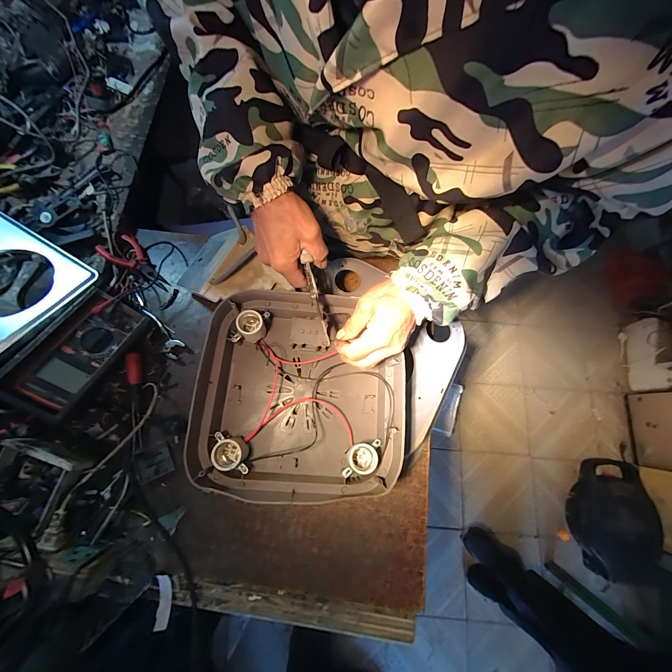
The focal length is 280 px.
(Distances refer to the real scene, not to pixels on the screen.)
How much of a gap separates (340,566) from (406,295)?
1.369 feet

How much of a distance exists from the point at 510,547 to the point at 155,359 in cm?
139.0

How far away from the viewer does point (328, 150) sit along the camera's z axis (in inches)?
13.69

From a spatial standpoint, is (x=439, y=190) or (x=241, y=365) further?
(x=241, y=365)

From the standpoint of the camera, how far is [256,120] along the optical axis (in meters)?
0.286

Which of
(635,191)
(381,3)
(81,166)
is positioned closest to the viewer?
(381,3)

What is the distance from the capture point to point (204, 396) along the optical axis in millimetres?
375

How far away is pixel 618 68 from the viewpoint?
16.9 centimetres

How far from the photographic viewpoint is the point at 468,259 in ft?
0.993

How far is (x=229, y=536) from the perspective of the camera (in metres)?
0.444

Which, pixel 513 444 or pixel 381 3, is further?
pixel 513 444

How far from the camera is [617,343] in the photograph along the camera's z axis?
127.1cm

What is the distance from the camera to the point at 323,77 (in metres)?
0.216

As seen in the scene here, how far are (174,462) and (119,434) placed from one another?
0.365 ft

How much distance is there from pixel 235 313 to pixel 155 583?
435 mm

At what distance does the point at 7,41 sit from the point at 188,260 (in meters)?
0.721

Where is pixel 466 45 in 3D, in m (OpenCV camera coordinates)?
(0.079, -0.177, 0.172)

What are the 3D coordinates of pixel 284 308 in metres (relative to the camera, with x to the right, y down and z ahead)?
(-0.077, -0.042, 0.421)

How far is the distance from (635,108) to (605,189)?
3.87 inches

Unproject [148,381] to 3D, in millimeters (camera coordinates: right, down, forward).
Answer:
(-335, 81, 505)

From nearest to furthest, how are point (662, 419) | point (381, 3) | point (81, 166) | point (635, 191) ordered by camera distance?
point (381, 3) → point (635, 191) → point (81, 166) → point (662, 419)

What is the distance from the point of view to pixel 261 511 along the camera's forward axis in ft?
1.480

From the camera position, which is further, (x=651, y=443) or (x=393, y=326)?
(x=651, y=443)
